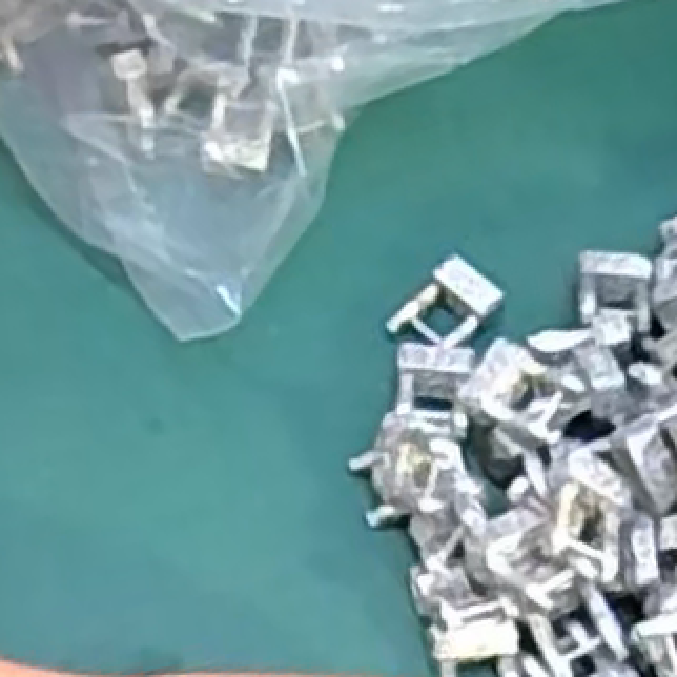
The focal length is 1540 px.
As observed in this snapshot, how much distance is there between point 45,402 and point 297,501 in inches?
2.39

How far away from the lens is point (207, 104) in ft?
1.222

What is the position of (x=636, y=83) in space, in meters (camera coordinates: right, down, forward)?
(0.073, -0.063, 0.383)

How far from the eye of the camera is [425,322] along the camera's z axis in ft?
1.159

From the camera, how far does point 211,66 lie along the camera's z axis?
0.378 metres

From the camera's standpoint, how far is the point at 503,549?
305mm

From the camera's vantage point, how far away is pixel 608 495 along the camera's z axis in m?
0.312

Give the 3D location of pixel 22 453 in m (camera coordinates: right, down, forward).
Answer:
(-0.069, 0.025, 0.336)

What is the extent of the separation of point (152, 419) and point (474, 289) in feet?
0.254

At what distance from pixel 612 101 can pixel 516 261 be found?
0.050 metres

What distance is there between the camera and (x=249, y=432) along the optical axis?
1.116ft

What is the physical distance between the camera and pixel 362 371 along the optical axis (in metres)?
0.347

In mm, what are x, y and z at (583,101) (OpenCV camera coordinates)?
(61, -59, 383)

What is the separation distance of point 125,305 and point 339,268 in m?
0.051

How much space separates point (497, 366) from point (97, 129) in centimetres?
10.0

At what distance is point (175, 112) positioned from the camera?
1.221 feet

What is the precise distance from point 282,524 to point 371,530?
0.019 metres

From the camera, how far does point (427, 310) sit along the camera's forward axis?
35.3cm
